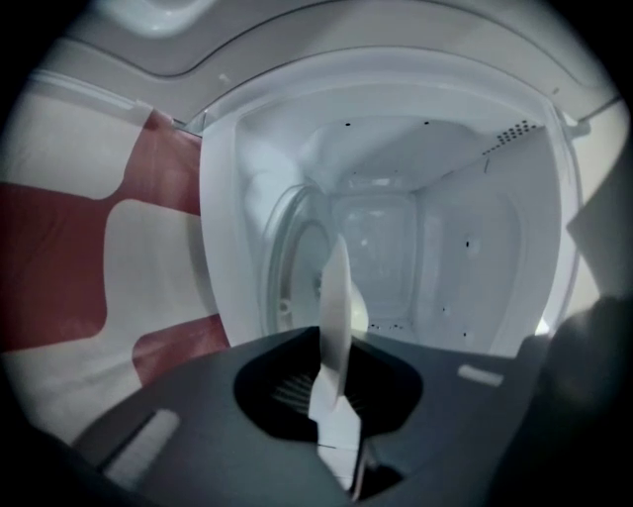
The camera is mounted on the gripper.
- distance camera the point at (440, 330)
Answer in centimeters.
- ~19.1 centimeters.
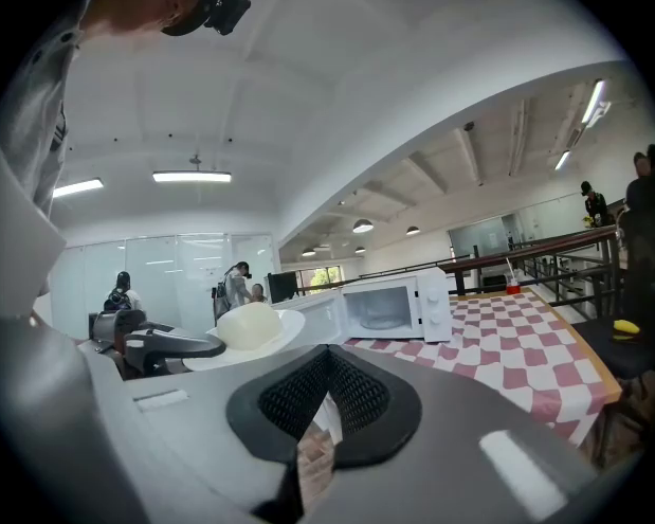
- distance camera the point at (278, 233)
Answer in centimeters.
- ~370.4 centimeters.
